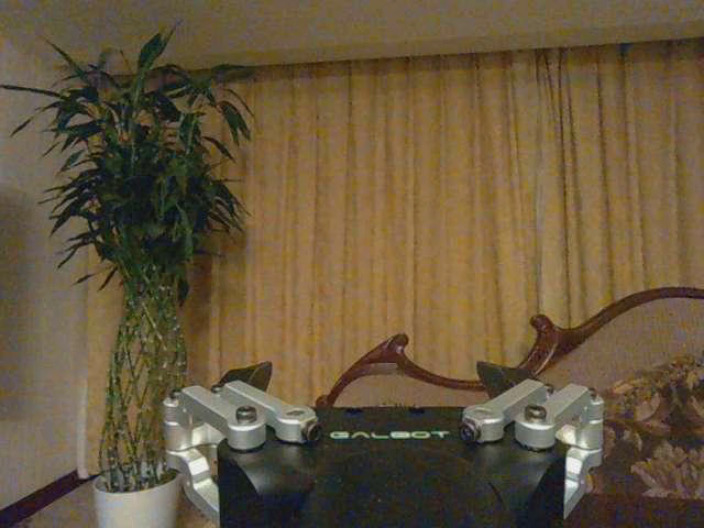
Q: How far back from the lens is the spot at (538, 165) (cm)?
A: It's 224.3 cm away.
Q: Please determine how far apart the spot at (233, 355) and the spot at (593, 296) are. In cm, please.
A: roughly 190.2 cm
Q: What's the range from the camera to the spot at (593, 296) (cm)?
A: Estimated at 216.5 cm.
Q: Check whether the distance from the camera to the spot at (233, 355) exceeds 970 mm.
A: Yes
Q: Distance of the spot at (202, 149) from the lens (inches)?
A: I'd estimate 77.8 in.
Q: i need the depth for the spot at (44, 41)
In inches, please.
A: Depth: 82.0 in.
